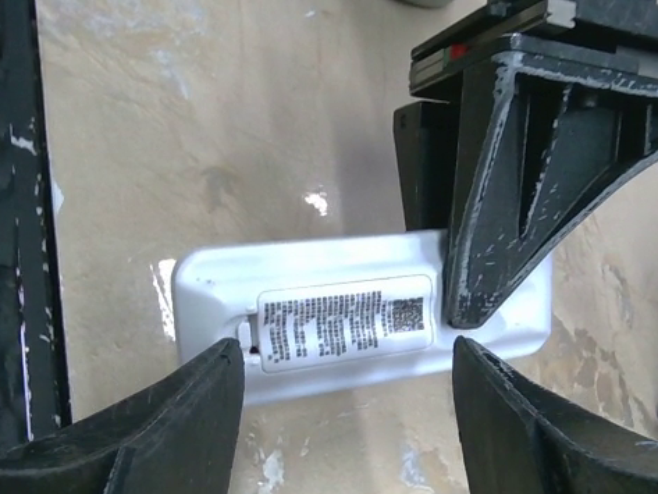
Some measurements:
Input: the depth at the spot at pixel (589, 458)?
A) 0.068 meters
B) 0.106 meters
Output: A
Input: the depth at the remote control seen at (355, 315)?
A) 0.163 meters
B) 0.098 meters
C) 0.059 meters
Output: A
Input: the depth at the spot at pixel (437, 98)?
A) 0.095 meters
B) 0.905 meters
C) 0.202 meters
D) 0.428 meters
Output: C
